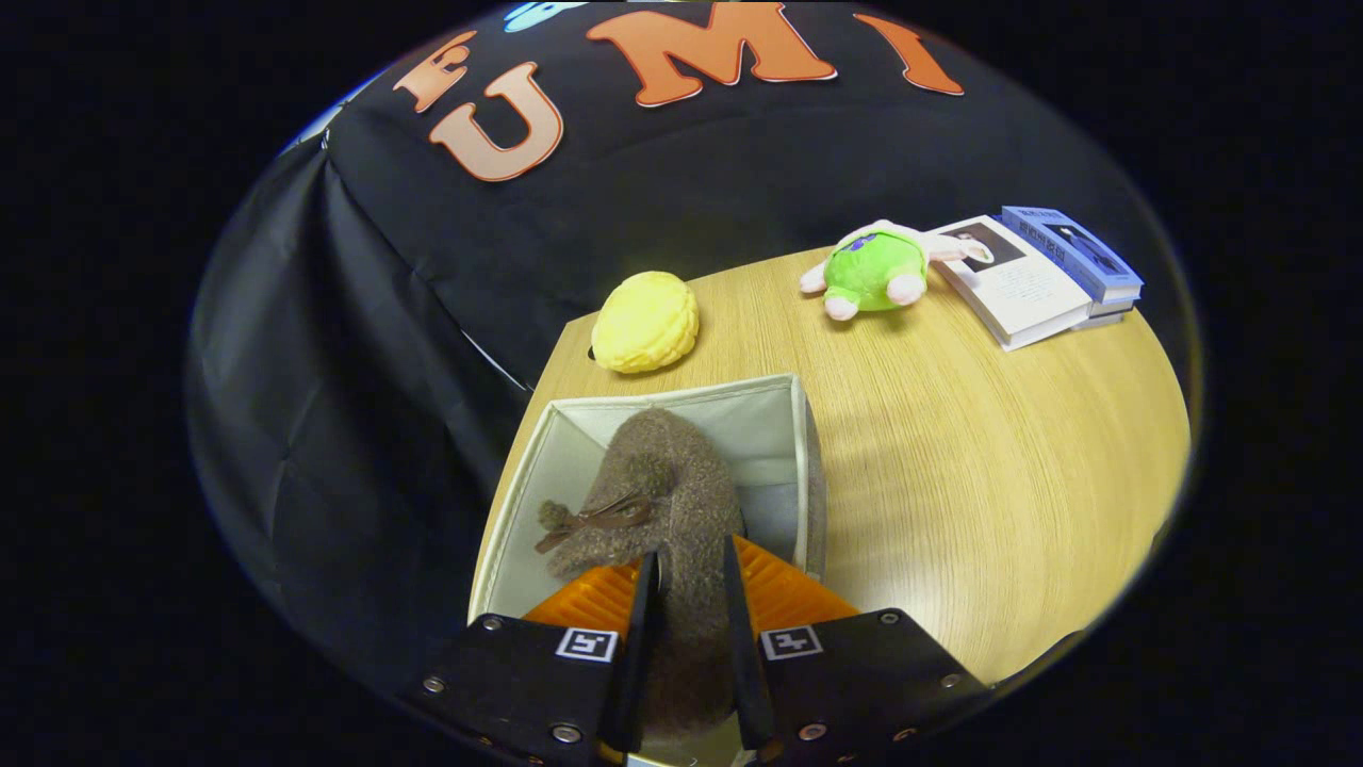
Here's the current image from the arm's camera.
Which is nearest the camera out of the fuzzy brown shoe and the yellow plush? Answer: I'd say the fuzzy brown shoe.
From where this photo was taken, how far away is the green plush toy? Answer: Estimated at 31.4 cm.
Quick check: width of the yellow plush? Answer: My estimate is 15.2 cm.
